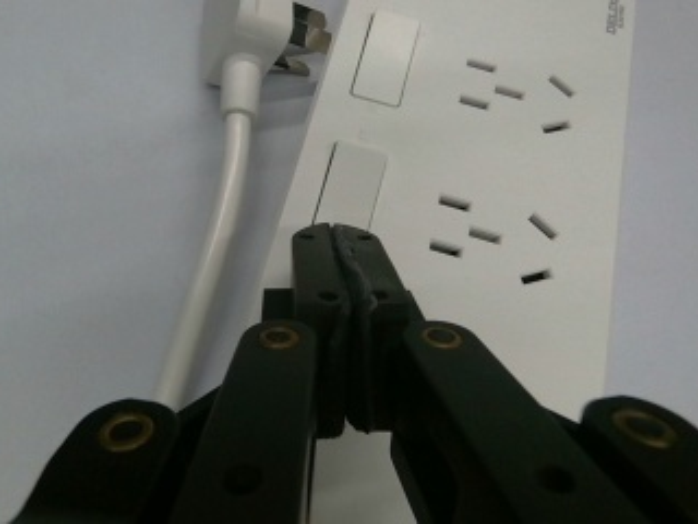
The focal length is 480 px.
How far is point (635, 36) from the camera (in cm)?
17.0
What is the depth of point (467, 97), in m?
0.131
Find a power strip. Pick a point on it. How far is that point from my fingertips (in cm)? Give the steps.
Where the fingertips would meet: pixel (341, 270), depth: about 11.2 cm
Power strip: pixel (461, 158), depth: about 12.5 cm
Ahead = object depth - fingertip depth = 12.5 - 11.2 = 1.3 cm
Right of the fingertips: about 3.3 cm
Down from the fingertips: about -3.0 cm
Total distance = sqrt(ahead^2 + right^2 + down^2) = sqrt(1.3^2 + 3.3^2 + (-3.0)^2) = 4.6 cm
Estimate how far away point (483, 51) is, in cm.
13.5
